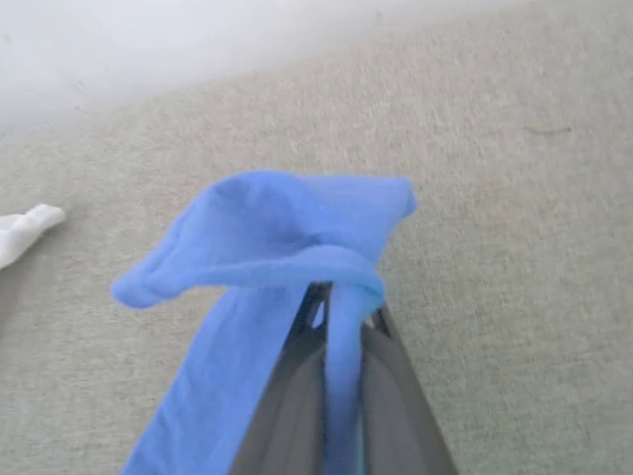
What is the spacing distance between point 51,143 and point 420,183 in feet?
0.83

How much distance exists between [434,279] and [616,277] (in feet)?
0.26

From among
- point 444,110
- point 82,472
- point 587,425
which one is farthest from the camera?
point 444,110

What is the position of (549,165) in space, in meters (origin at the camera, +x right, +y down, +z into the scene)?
(0.118, -0.037, 0.192)

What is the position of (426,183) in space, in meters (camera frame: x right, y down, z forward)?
(0.057, -0.028, 0.201)

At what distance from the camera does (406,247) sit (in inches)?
7.42

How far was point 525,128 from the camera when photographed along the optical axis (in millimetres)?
203

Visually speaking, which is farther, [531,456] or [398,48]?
[398,48]

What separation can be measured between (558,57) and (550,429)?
202mm

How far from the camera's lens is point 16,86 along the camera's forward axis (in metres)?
0.38

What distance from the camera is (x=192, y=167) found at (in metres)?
0.24

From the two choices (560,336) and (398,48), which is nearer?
(560,336)

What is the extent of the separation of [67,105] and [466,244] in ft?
1.37

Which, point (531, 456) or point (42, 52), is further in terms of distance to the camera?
point (42, 52)

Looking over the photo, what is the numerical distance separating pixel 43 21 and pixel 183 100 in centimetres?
16.0

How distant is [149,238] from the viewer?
0.22m

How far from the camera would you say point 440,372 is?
0.539 feet

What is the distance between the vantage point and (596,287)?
0.17 metres

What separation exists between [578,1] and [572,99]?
0.09 metres

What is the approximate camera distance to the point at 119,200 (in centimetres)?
23.9

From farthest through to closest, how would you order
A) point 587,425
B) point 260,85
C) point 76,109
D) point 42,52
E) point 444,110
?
1. point 76,109
2. point 42,52
3. point 260,85
4. point 444,110
5. point 587,425

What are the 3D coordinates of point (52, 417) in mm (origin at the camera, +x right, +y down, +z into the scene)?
(-125, 85, 194)

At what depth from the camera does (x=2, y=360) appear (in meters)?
0.21
